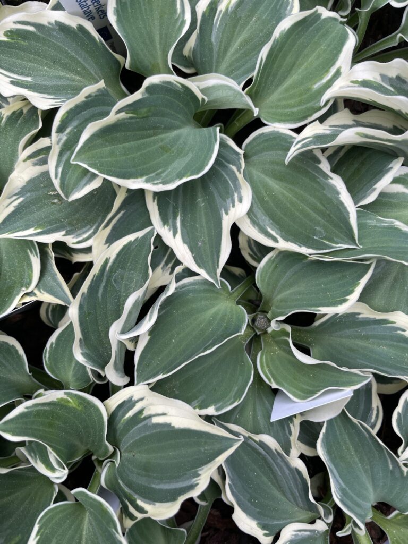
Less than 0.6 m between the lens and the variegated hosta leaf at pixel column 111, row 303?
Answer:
Yep
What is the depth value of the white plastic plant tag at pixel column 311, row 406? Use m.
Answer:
0.420
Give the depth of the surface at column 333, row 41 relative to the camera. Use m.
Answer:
0.418
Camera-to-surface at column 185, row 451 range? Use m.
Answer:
0.412
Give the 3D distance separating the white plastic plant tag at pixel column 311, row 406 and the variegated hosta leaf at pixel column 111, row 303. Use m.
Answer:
0.133
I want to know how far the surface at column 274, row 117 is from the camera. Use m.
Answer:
0.438
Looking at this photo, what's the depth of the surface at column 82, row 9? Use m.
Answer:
0.447
